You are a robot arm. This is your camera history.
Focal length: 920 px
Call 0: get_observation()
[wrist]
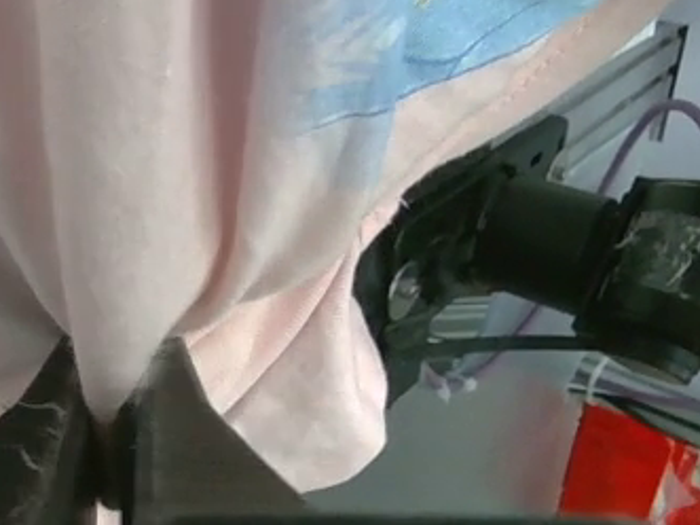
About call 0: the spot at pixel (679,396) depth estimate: 813 mm
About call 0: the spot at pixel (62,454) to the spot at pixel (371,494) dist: 445 mm
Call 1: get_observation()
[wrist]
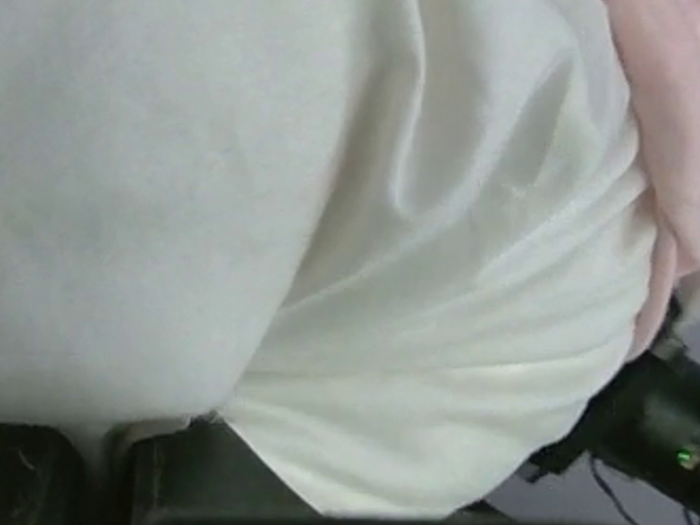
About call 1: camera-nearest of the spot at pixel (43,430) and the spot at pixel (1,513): the spot at pixel (1,513)
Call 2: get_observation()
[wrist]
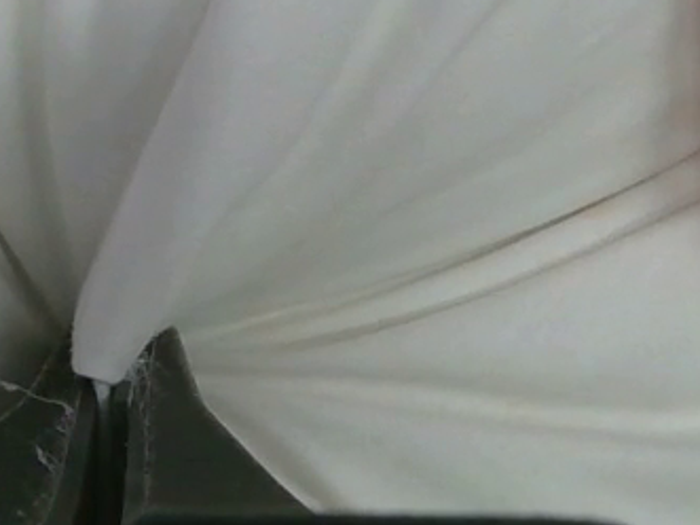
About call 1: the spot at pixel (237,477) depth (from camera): 86 mm
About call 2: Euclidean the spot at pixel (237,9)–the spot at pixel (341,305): 49 mm
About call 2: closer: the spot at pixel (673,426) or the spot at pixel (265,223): the spot at pixel (265,223)
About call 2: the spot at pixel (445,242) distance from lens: 147 mm
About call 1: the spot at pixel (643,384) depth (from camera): 395 mm
